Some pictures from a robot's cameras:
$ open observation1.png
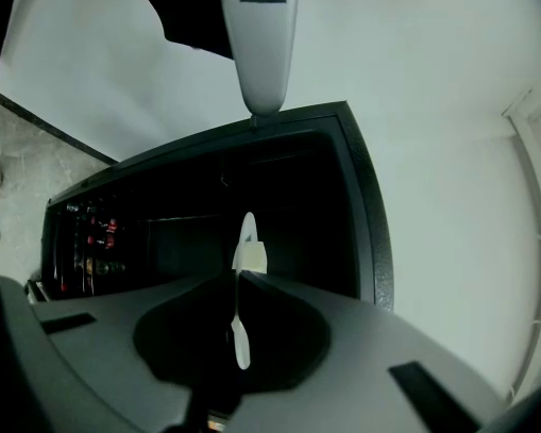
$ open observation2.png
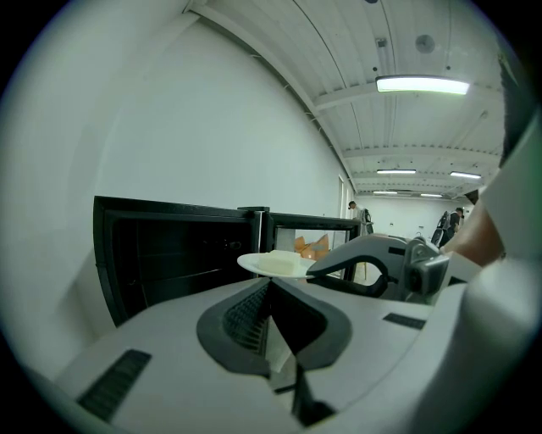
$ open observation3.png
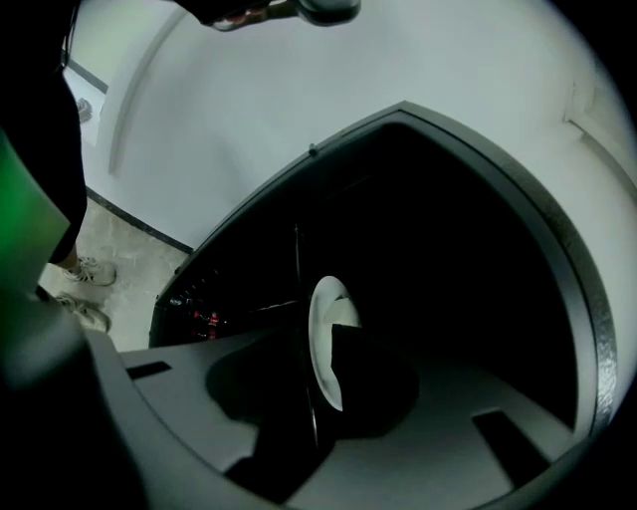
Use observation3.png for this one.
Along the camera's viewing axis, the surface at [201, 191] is 46.7 centimetres out.
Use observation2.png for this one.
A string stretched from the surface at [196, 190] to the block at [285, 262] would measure 68.8 centimetres.
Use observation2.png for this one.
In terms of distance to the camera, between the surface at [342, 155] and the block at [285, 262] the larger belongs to the surface at [342, 155].
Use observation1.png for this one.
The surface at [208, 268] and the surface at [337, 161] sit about 46.3 centimetres from each other.
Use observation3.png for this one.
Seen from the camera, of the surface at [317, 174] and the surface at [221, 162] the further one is the surface at [221, 162].
